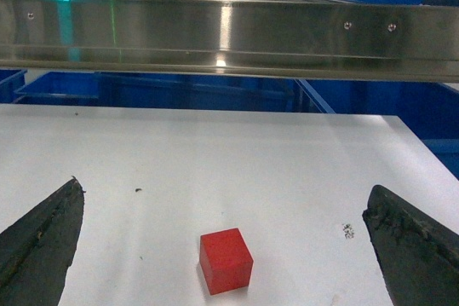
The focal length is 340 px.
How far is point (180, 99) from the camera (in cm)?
82.8
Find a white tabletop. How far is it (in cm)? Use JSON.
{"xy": [170, 161], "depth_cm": 43.3}
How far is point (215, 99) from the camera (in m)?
0.827
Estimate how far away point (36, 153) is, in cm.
44.2
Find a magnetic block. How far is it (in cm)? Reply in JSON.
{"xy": [225, 259], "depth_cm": 27.2}
